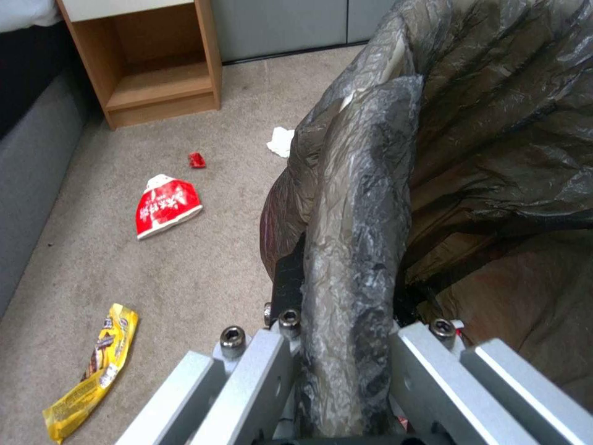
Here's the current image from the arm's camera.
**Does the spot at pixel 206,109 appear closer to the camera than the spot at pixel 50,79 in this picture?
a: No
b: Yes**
a

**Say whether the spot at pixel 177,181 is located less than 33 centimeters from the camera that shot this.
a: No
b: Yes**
a

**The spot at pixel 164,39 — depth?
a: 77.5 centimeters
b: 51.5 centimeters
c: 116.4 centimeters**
c

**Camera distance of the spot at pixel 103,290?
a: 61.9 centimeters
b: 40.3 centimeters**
a

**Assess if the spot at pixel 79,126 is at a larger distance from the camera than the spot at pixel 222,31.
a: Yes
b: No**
b

